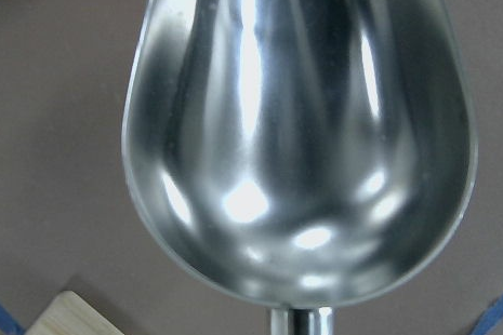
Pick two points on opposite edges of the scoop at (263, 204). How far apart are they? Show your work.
Actual size ≈ 9.9 cm
Edge pixels: (135, 204), (465, 204)
Apparent size = 465 - 135 = 330 px
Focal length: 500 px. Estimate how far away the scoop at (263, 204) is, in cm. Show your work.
Depth = focal length · actual size / apparent size = 500 · 9.9 / 330 = 15.0 cm
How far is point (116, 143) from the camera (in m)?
0.303
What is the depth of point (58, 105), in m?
0.303
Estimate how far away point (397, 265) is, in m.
0.137
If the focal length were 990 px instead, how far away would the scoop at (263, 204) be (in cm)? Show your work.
Depth = focal length · actual size / apparent size = 990 · 9.9 / 330 = 29.7 cm
